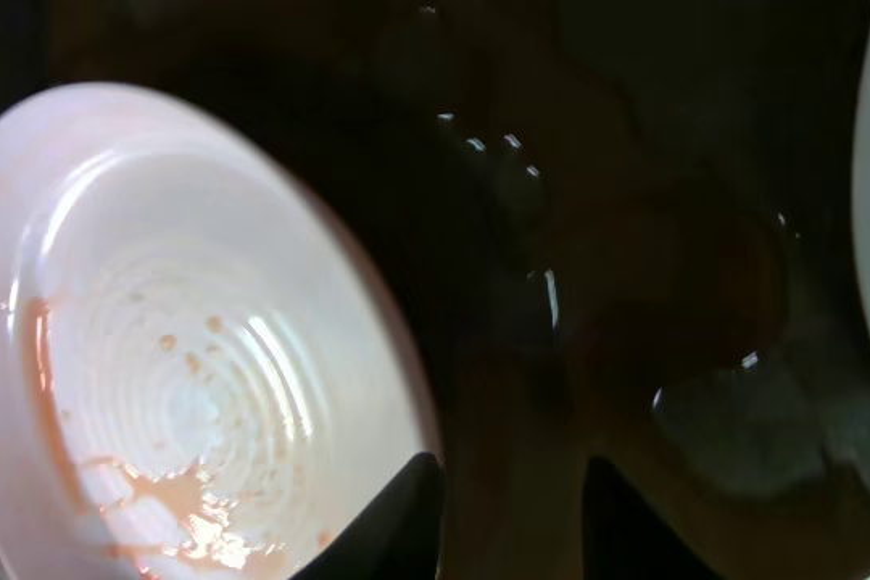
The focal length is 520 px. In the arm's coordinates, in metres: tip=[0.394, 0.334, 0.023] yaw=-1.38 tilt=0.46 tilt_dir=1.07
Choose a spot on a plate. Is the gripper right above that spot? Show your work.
Plate: pixel (216, 416)
Spot straight below the gripper: (547, 426)
Gap right in the image ~ -0.096 m
Gap up in the image ~ -0.010 m
Image right, in the arm's axes = (cos(yaw), sin(yaw)) = (cos(-1.38), sin(-1.38)) = (0.190, -0.982)
Image up, in the arm's axes = (-sin(yaw), cos(yaw)) = (0.982, 0.190)
Move = gap right * image right + gap up * image up = -0.096 * (0.190, -0.982) + (-0.010) * (0.982, 0.190) = (-0.028, 0.092) m
Target = tip + move = (0.394, 0.334) + (-0.028, 0.092) = (0.366, 0.426) m
Length of the move = sqrt((-0.028)**2 + 0.092**2) = 0.096 m
Lined up (within 0.02 m)? 0.096 >= 0.02, so no
